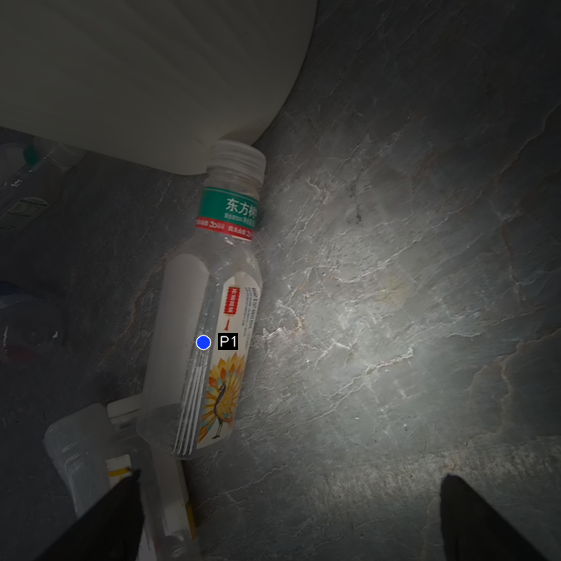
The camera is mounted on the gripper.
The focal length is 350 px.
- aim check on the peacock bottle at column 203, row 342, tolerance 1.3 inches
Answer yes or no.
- no
